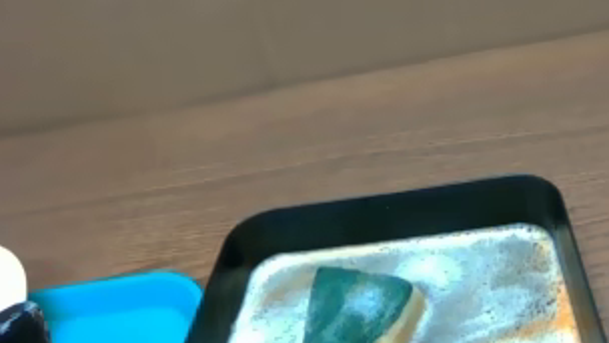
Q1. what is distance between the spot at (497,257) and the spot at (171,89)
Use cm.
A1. 43.2 centimeters.

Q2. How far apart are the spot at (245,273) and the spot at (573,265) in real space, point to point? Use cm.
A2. 17.6 centimeters.

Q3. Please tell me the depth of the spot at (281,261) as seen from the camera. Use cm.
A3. 38.0 centimeters.

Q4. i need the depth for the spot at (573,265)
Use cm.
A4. 32.2 centimeters.

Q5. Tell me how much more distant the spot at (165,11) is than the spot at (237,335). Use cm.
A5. 28.3 centimeters.

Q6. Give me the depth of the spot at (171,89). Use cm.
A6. 68.0 centimeters.

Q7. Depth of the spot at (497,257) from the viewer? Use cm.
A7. 34.6 centimeters.

